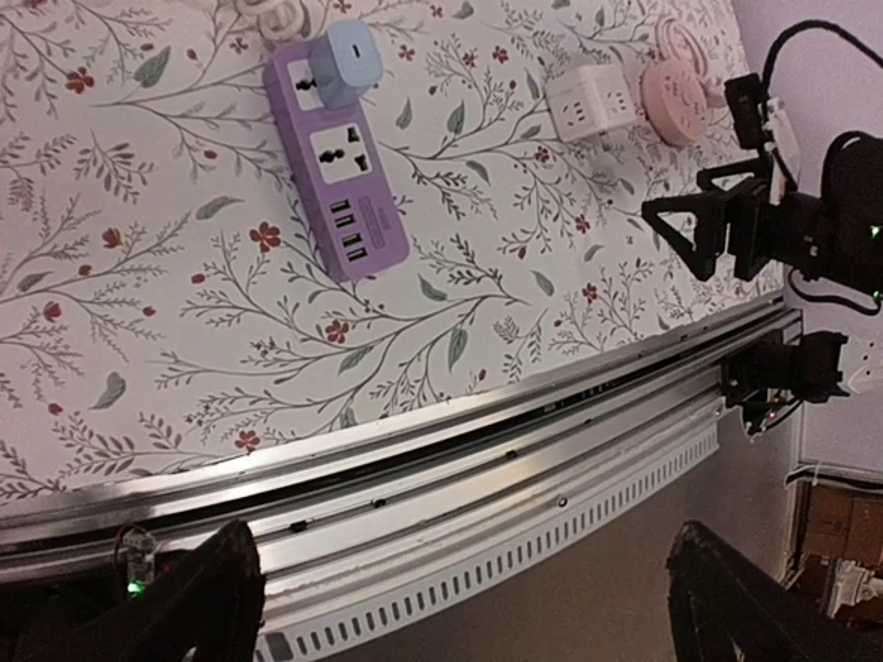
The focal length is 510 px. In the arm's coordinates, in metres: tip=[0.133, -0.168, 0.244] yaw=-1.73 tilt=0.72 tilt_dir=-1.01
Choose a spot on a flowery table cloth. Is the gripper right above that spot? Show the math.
Flowery table cloth: at (171, 331)
Going straight down, the gripper lands at: (246, 384)
Error right in the image ≈ -0.047 m
Error up in the image ≈ 0.034 m
Image right, in the arm's axes = (cos(yaw), sin(yaw)) = (cos(-1.73), sin(-1.73)) = (-0.159, -0.987)
Image up, in the arm's axes = (-sin(yaw), cos(yaw)) = (0.987, -0.159)
Move = error right * image right + error up * image up = -0.047 * (-0.159, -0.987) + 0.034 * (0.987, -0.159) = (0.041, 0.041) m
Goal = tip + move = (0.133, -0.168) + (0.041, 0.041) = (0.174, -0.127) m
Distance to move = sqrt(0.041^2 + 0.041^2) = 0.058 m
Lined up (within 0.02 m)? 0.058 >= 0.02, so no
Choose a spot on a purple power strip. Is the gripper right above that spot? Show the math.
Purple power strip: at (328, 143)
Going straight down, the gripper lands at: (246, 384)
Error right in the image ≈ 0.042 m
Error up in the image ≈ 0.150 m
Image right, in the arm's axes = (cos(yaw), sin(yaw)) = (cos(-1.73), sin(-1.73)) = (-0.159, -0.987)
Image up, in the arm's axes = (-sin(yaw), cos(yaw)) = (0.987, -0.159)
Move = error right * image right + error up * image up = 0.042 * (-0.159, -0.987) + 0.150 * (0.987, -0.159) = (0.141, -0.065) m
Goal = tip + move = (0.133, -0.168) + (0.141, -0.065) = (0.274, -0.233) m
Distance to move = sqrt(0.141^2 + (-0.065)^2) = 0.155 m
Lined up (within 0.02 m)? 0.155 >= 0.02, so no
